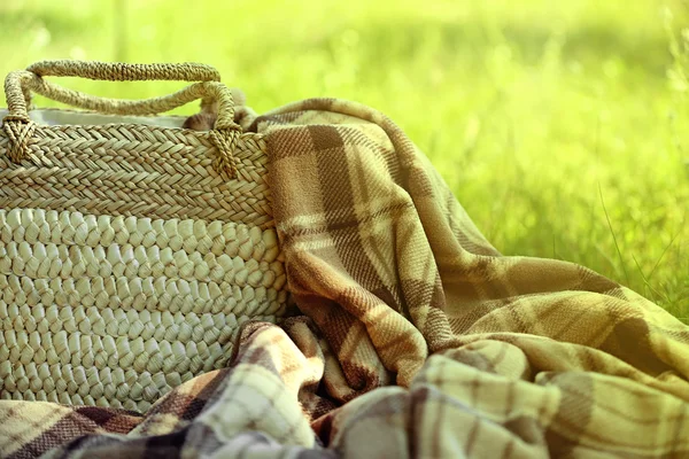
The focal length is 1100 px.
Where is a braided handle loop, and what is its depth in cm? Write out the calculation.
Location: (125, 71)
Edges: (26, 69), (219, 74)
Apparent size = √((219 - 26)² + (74 - 69)²) = 193 px
Real size ≈ 19.0 cm
Depth = focal length × real size / apparent size = 1100 × 19.0 / 193 = 108.3 cm
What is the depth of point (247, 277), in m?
1.06
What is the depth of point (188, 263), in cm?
105.3
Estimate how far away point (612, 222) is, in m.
1.40
